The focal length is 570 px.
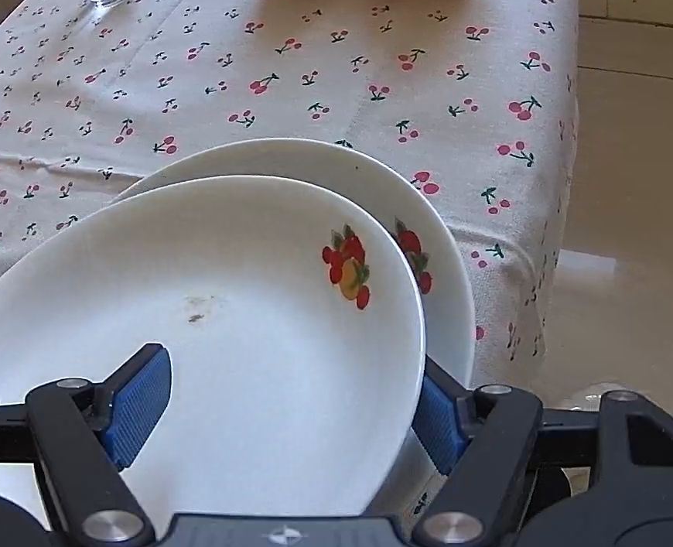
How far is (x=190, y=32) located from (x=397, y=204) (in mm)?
271

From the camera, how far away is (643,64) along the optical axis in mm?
945

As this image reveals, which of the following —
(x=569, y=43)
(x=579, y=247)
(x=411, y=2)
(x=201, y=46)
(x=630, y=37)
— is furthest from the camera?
(x=630, y=37)

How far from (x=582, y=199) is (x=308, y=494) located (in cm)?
83.4

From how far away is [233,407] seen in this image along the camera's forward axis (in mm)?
168

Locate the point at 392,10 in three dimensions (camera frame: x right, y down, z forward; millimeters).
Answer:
(37, -161, 329)

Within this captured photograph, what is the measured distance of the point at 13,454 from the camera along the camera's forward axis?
84 mm

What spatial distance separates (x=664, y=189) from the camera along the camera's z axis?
81.4 centimetres

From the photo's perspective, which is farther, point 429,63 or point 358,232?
point 429,63

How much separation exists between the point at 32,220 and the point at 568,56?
329 mm

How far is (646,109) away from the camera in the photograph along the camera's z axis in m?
0.896

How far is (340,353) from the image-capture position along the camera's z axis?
0.519 ft

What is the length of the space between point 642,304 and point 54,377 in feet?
2.546

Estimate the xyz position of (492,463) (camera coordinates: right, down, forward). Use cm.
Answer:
(2.2, 2.6, 7.5)

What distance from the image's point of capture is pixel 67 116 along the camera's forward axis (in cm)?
36.3

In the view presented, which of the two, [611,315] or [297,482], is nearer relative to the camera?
[297,482]

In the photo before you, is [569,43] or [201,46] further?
[201,46]

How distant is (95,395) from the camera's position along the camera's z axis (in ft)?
0.330

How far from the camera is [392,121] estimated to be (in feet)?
0.910

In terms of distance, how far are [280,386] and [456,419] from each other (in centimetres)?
7.5

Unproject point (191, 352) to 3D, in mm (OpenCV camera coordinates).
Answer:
(-46, 26, 180)

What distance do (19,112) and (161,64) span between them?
5.22 inches

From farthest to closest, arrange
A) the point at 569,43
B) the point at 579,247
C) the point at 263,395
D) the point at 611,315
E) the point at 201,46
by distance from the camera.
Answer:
1. the point at 579,247
2. the point at 611,315
3. the point at 201,46
4. the point at 569,43
5. the point at 263,395
